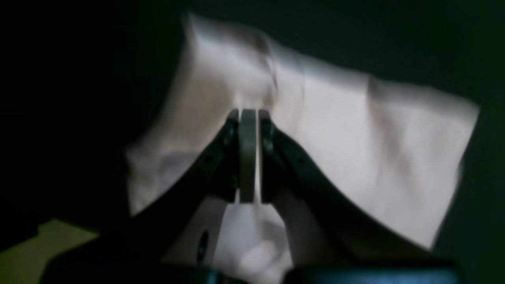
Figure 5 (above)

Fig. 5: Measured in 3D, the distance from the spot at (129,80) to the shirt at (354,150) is 209 mm.
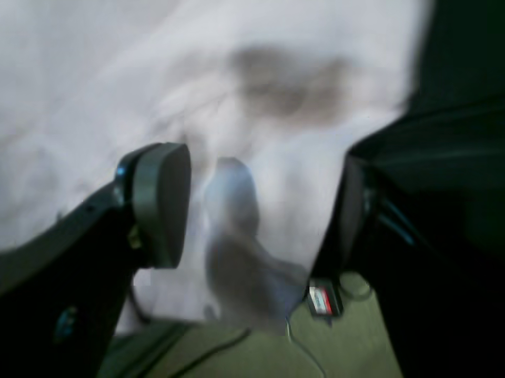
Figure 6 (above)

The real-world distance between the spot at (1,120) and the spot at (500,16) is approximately 281 mm.
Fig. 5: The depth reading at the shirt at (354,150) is 197 mm.
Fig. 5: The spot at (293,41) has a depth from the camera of 187 mm.
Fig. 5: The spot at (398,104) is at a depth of 197 mm.
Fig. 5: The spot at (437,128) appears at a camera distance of 199 mm.
